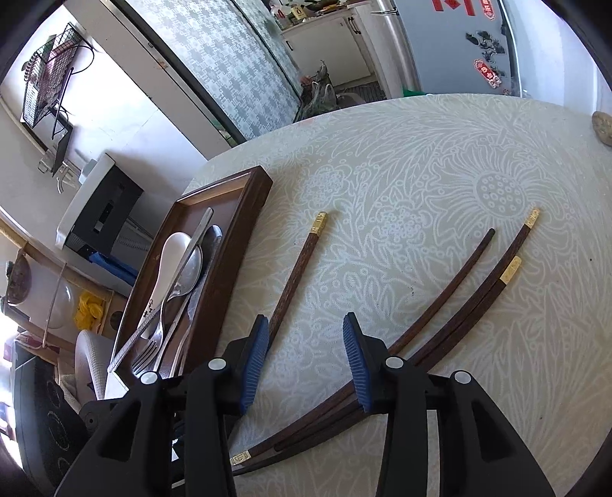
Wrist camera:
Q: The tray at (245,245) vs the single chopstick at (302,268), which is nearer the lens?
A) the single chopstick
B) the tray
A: A
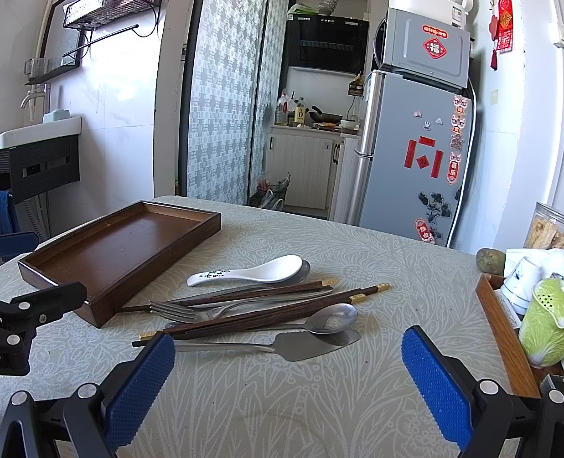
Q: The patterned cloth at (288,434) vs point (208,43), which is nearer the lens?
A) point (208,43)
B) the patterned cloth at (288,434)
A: B
